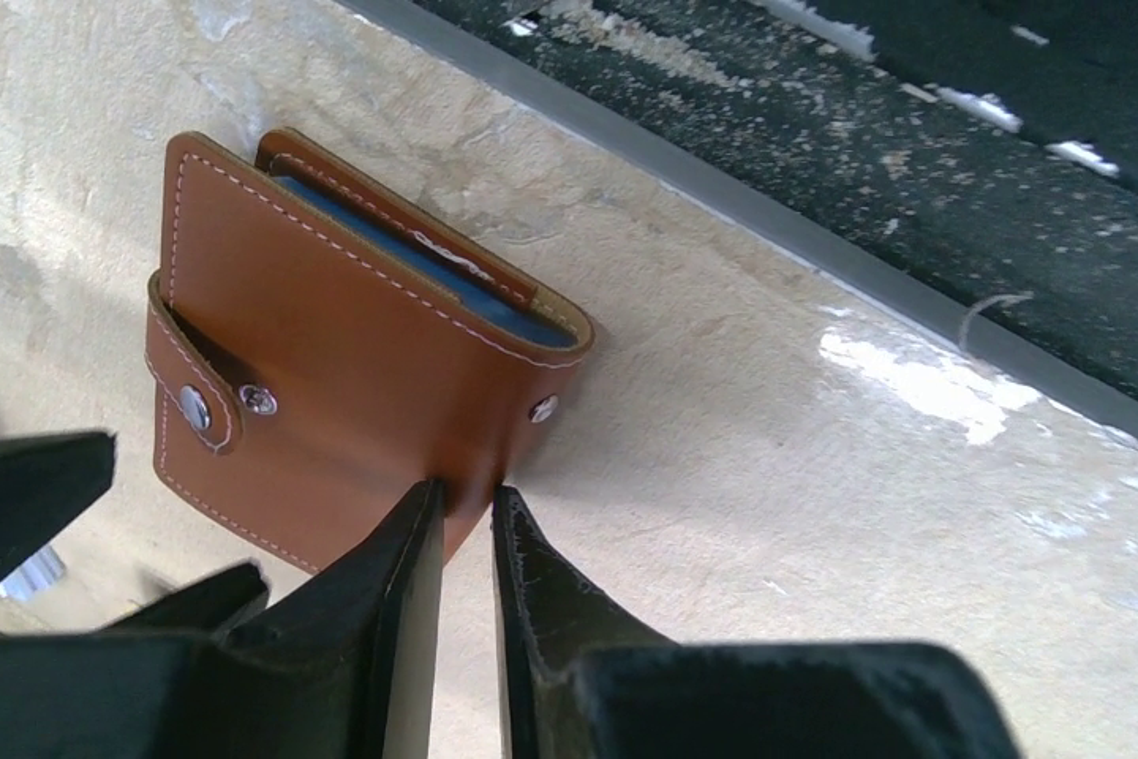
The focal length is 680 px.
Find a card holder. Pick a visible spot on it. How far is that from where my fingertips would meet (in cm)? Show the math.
Where the fingertips would meet: pixel (467, 497), depth ≈ 14.8 cm
Card holder: pixel (343, 348), depth ≈ 12.7 cm
Forward = object depth - fingertip depth = 12.7 - 14.8 = -2.1 cm
Right of the fingertips ≈ -2.2 cm
Down from the fingertips ≈ -3.1 cm
Distance = √(forward² + right² + down²) = √((-2.1)² + (-2.2)² + (-3.1)²) = 4.3 cm
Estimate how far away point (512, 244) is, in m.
0.12
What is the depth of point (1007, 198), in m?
0.10
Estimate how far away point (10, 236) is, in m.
0.17
